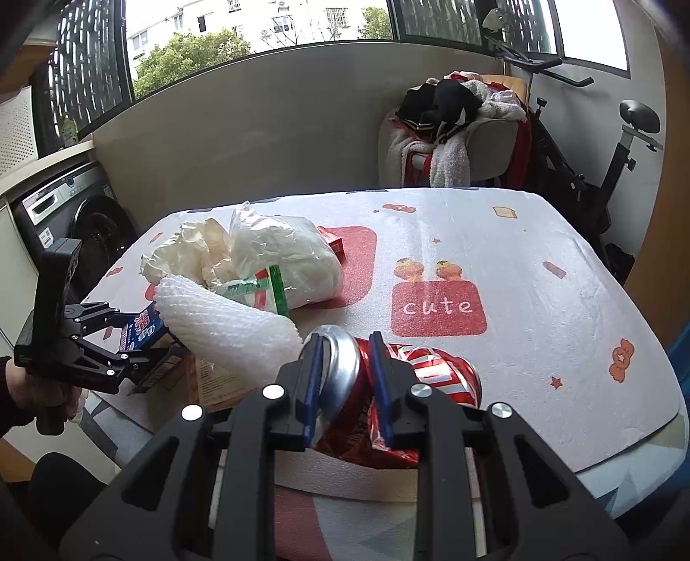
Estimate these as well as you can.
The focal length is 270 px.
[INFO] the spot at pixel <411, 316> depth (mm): 248
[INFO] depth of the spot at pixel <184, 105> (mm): 809
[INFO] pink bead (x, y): not visible
